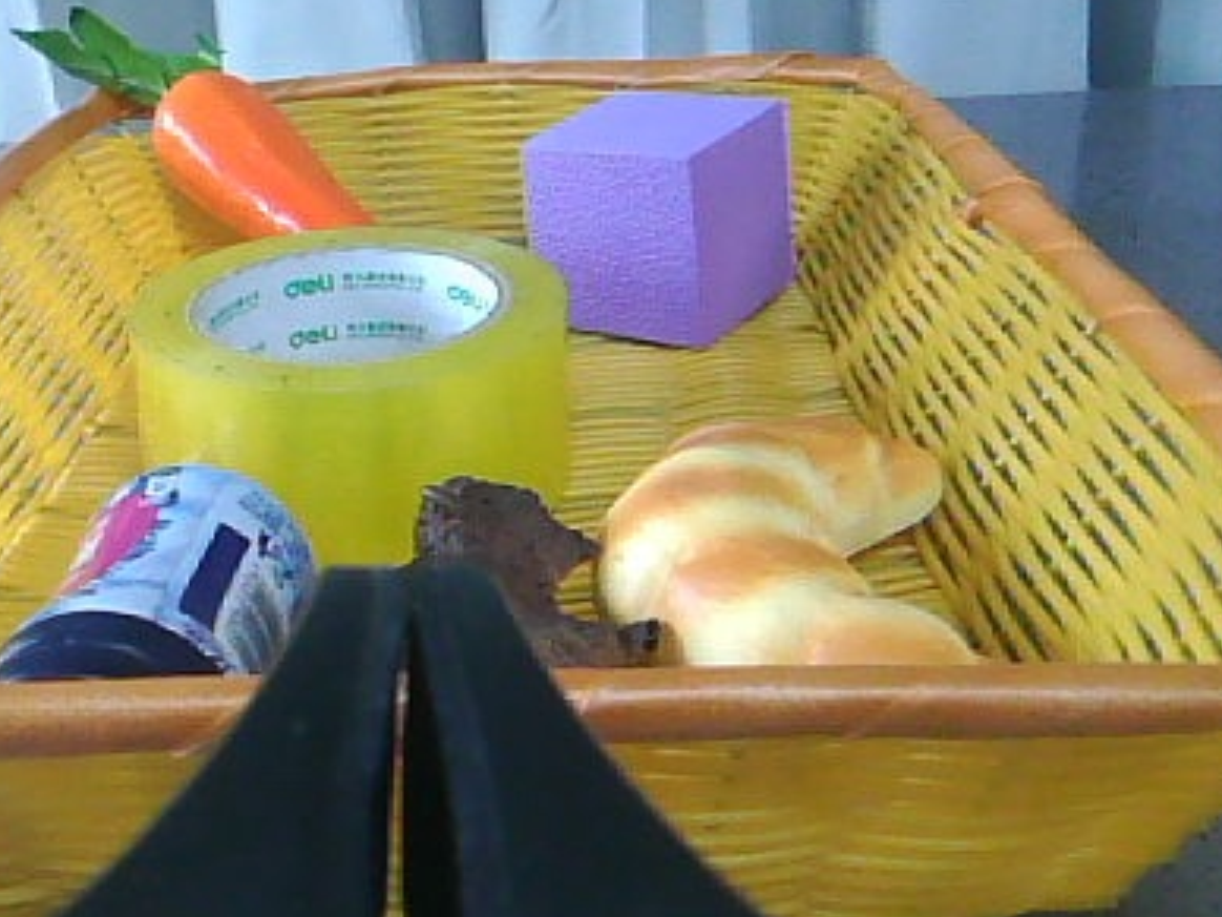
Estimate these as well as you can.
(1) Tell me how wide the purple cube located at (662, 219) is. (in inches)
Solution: 3.3 in
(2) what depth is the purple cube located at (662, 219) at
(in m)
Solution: 0.452 m
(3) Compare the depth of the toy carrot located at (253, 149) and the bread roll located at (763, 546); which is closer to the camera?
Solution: The bread roll
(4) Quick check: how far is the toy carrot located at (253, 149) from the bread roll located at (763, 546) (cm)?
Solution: 27.6 cm
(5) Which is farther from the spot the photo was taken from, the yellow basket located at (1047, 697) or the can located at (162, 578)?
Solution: The can
